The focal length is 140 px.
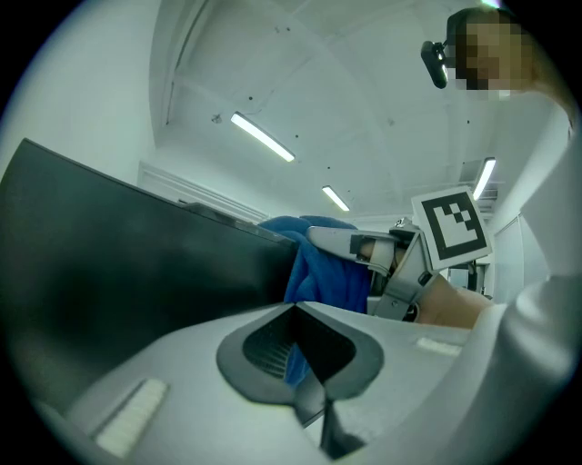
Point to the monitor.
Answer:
(109, 272)

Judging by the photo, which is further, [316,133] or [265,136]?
[316,133]

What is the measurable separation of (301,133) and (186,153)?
2.312 m

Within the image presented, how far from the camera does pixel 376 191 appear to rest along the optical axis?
10.245ft

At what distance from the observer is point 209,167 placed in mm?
2477

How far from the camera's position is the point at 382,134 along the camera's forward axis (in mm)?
1789

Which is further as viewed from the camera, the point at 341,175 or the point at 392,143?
the point at 341,175

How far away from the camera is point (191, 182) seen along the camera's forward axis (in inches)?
82.29

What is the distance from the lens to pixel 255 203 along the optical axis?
3.218 meters

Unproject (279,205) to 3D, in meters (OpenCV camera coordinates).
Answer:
(-0.343, -0.760, 3.696)

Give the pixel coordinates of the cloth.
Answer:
[326, 272]

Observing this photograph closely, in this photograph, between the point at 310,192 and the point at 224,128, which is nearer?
the point at 224,128

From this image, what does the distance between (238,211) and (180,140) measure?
198.6 cm

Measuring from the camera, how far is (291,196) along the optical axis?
3.943 metres

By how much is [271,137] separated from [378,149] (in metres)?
1.953

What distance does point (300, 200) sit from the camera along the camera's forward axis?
4176 mm

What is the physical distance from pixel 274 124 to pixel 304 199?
2.435 m

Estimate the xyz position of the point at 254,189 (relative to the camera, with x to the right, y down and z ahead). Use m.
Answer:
(-0.922, -1.073, 3.181)

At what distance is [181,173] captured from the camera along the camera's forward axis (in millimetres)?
2120
